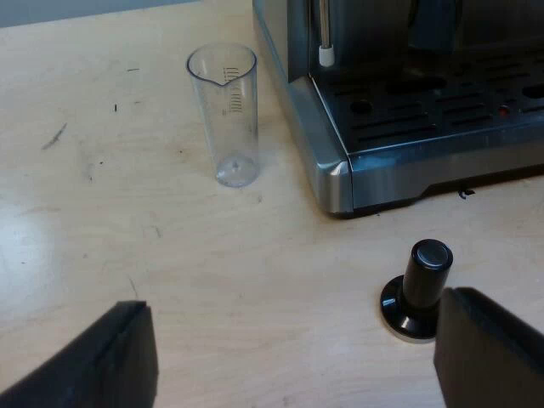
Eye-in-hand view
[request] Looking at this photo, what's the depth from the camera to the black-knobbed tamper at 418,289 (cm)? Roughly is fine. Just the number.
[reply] 33
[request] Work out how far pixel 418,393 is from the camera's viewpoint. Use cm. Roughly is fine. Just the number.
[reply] 33
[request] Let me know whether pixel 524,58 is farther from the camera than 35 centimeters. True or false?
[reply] True
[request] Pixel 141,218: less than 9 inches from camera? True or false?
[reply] False
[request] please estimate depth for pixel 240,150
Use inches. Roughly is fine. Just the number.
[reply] 17
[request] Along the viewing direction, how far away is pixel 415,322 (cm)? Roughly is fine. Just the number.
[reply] 35
